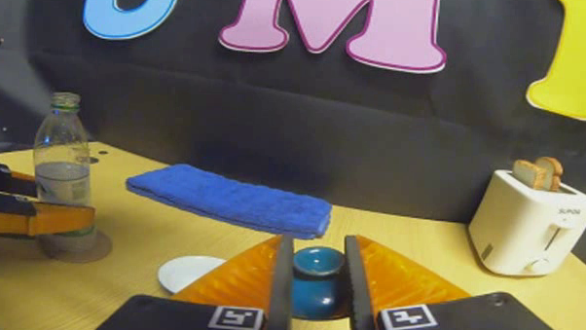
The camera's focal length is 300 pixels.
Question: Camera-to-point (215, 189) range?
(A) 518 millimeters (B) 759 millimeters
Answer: A

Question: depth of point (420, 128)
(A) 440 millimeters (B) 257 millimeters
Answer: A

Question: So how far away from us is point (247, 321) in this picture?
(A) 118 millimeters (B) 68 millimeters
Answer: B

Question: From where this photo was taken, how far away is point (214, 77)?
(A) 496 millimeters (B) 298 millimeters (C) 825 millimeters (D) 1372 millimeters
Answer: A

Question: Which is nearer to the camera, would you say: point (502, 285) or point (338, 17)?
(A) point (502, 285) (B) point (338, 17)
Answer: A

